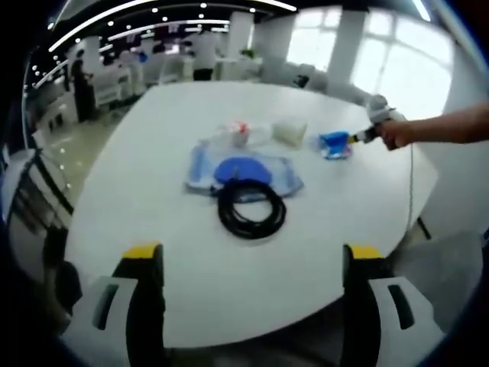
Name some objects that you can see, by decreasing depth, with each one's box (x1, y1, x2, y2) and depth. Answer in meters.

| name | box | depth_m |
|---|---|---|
| green potted plant | [240, 49, 256, 60] | 2.752 |
| gray chair | [293, 63, 316, 89] | 2.362 |
| blue oval object | [214, 157, 272, 184] | 0.315 |
| black coiled cable | [214, 179, 287, 239] | 0.224 |

